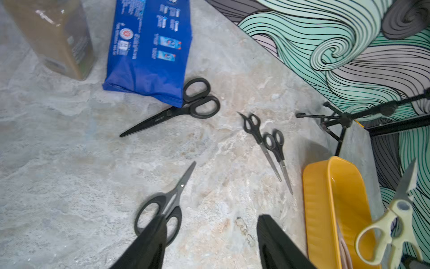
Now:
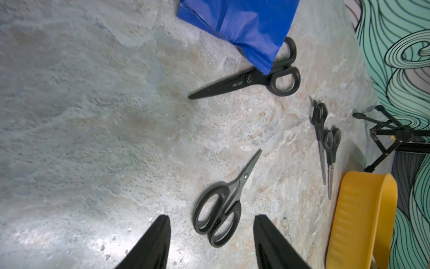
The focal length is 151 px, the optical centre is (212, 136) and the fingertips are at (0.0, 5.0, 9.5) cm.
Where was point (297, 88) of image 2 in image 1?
[219, 109]
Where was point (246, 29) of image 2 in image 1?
[153, 84]
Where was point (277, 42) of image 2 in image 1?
[177, 86]
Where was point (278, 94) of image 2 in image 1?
[202, 117]
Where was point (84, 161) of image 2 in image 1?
[40, 192]
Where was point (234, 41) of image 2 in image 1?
[148, 93]
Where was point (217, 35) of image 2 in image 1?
[136, 93]
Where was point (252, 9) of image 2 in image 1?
[152, 72]
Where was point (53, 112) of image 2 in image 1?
[19, 165]
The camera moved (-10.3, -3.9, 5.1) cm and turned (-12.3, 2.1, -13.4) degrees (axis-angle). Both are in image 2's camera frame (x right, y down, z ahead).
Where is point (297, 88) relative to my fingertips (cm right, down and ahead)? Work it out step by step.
Same point in image 1: (219, 109)
Lens distortion: small
Corrected for the turn = (219, 109) rotated by (12.3, -2.1, 13.4) degrees = (224, 76)
Shift in x = 224 - 297 = -73 px
Pixels from centre = 224 - 212 = 12 px
Depth = (focal length * move right - pixels from centre * move ahead) / shift = (151 * (-10.3) - 12 * 5.1) / (-73) = (-1555.3 - 61.2) / (-73) = -1616.5 / (-73) = 22.1 cm
Right of the camera ≈ 12.6 cm
Down from the camera ≈ -6.7 cm
Offset = (right, down, depth) - fingertips = (12.6, -6.7, 22.1) - (0.0, 5.0, 9.5) = (12.6, -11.7, 12.6) cm
Between the fingers? no
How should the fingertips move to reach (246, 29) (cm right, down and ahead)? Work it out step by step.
Same point in image 1: (153, 84)
Lens distortion: small
Corrected for the turn = (153, 84) rotated by (12.3, -2.1, 13.4) degrees = (159, 28)
Shift in x = 159 - 246 = -87 px
Pixels from centre = 159 - 212 = -53 px
Depth = (focal length * move right - pixels from centre * move ahead) / shift = (151 * (-10.3) - (-53) * 5.1) / (-87) = (-1555.3 - (-270.3)) / (-87) = -1285 / (-87) = 14.8 cm
Right of the camera ≈ 3.4 cm
Down from the camera ≈ -9.9 cm
Offset = (right, down, depth) - fingertips = (3.4, -9.9, 14.8) - (0.0, 5.0, 9.5) = (3.4, -14.9, 5.3) cm
Between the fingers? no
